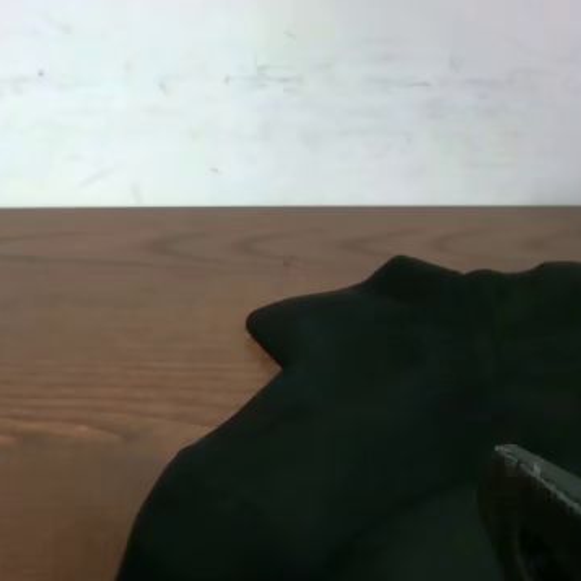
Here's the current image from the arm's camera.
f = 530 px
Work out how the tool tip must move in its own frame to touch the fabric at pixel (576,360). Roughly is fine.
Shift 25cm right, 15cm down and 25cm forward.

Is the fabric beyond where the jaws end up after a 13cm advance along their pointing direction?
yes

